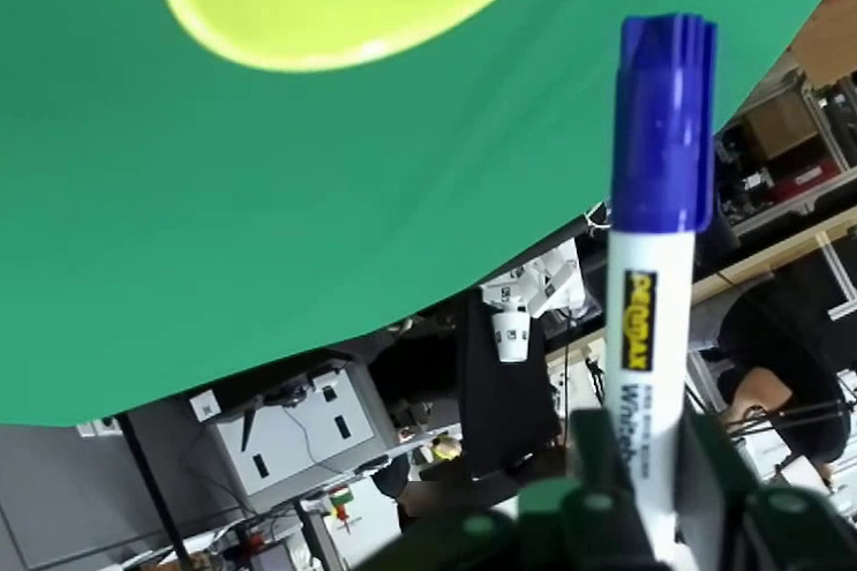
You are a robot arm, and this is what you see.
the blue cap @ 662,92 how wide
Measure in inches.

0.6

